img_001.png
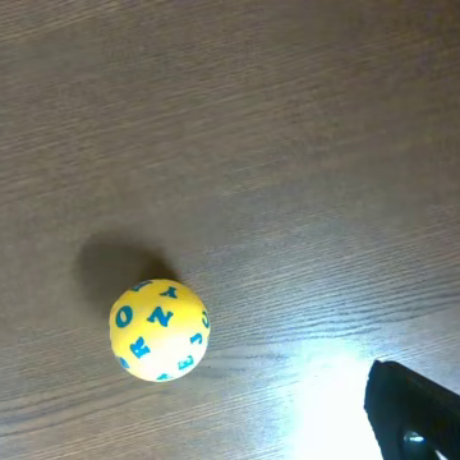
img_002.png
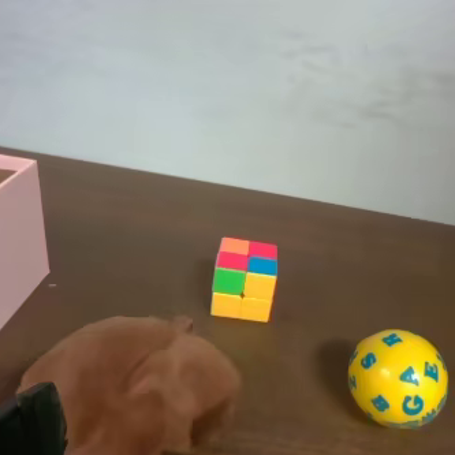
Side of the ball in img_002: right.
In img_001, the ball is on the left.
